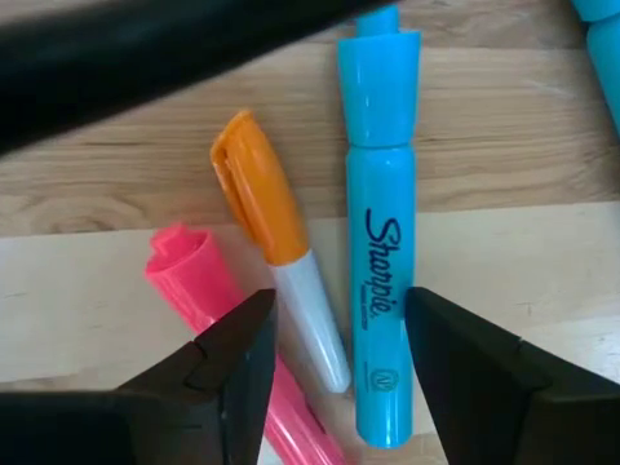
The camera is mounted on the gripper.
Operator: Is pulling the cyan marker @ (x=376, y=284) to the left in the photo a way to move it away from the pink marker @ (x=195, y=291)?
Robot: no
Operator: In this photo, which way should my eyes move to go from the cyan marker @ (x=376, y=284) to the orange cap @ (x=279, y=258), left or right?
Robot: left
